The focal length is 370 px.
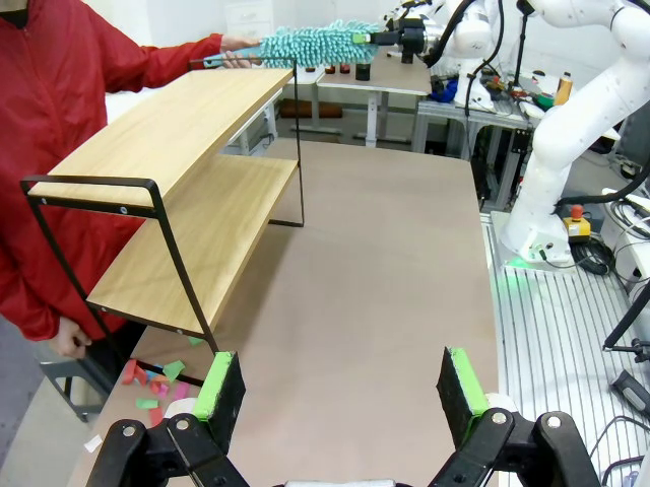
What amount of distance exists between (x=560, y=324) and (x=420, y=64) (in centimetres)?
206.8

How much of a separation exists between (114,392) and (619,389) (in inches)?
38.99

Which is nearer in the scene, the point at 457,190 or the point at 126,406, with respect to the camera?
the point at 126,406

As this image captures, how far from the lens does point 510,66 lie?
2514 mm

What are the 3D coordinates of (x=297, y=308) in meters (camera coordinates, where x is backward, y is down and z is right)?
(-0.629, 0.102, -0.059)

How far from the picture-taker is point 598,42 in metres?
2.511

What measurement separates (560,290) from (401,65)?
75.19 inches

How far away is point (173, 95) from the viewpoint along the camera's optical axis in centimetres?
47.8

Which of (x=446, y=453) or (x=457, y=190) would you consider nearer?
(x=446, y=453)

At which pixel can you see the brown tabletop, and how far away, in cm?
(376, 284), 66.9 cm

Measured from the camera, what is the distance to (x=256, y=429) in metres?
0.466

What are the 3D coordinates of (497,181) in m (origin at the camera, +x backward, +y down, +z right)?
(-2.324, -0.472, 1.135)

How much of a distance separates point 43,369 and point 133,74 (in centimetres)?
108.1

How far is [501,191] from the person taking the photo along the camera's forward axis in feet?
6.765

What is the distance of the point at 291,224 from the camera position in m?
0.798

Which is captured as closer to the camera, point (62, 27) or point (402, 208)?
point (62, 27)

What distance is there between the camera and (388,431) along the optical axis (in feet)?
1.527

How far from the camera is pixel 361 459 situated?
0.437 m
